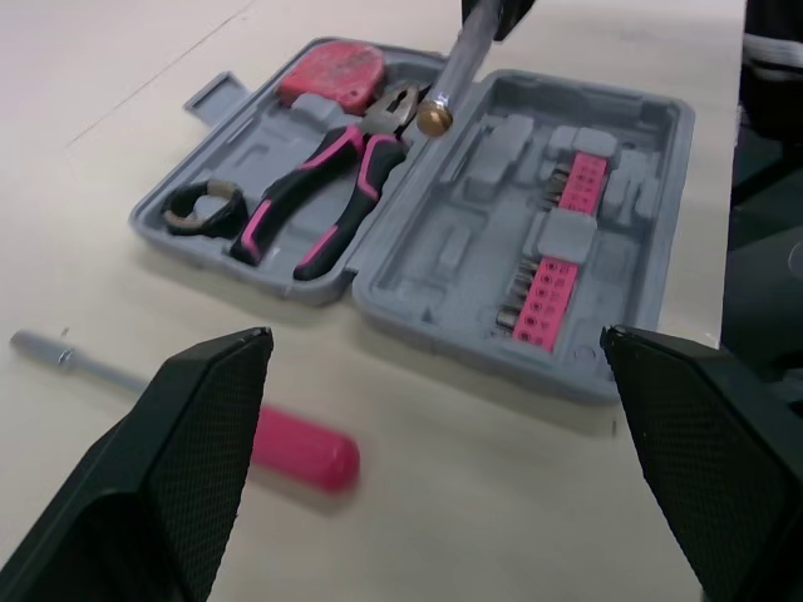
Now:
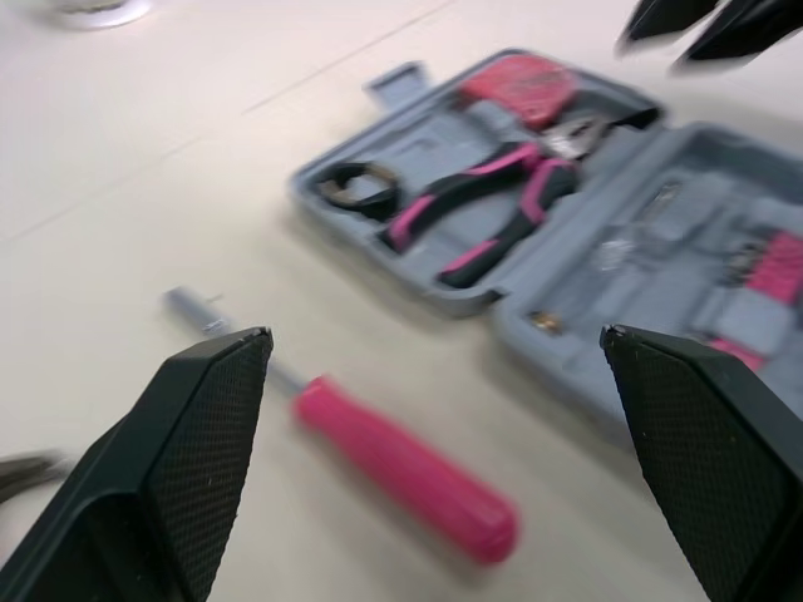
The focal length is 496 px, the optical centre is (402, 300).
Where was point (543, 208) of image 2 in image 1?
[379, 183]
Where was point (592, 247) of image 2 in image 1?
[427, 207]
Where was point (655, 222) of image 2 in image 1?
[476, 170]
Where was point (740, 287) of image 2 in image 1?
[554, 210]
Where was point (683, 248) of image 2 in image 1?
[505, 187]
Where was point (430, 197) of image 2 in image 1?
[270, 201]
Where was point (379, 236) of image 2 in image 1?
[232, 249]
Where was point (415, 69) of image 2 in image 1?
[231, 77]
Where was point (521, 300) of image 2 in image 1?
[374, 271]
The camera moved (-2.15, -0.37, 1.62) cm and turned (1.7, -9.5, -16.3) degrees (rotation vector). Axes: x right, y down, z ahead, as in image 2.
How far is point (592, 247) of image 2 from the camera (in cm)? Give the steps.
Match in image 1: (427, 207)
Lens distortion: small
Without the rotation = (427, 207) rotated by (-1.7, 9.5, 16.3) degrees = (533, 243)
Shift in x = 533 − 592 = -59 px
Pixels from centre = 533 − 402 = 131 px
Depth = (focal length × move right − pixels from centre × move ahead) / shift = (496 × (-2.15) − 131 × 1.62) / (-59) = (-1066.4 − 212.22) / (-59) = -1278.62 / (-59) = 21.7 cm
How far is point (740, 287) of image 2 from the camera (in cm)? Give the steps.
Match in image 1: (554, 210)
Lens distortion: small
Without the rotation = (554, 210) rotated by (-1.7, 9.5, 16.3) degrees = (667, 281)
Shift in x = 667 − 740 = -73 px
Pixels from centre = 667 − 402 = 265 px
Depth = (focal length × move right − pixels from centre × move ahead) / shift = (496 × (-2.15) − 265 × 1.62) / (-73) = (-1066.4 − 429.3) / (-73) = -1495.7 / (-73) = 20.5 cm
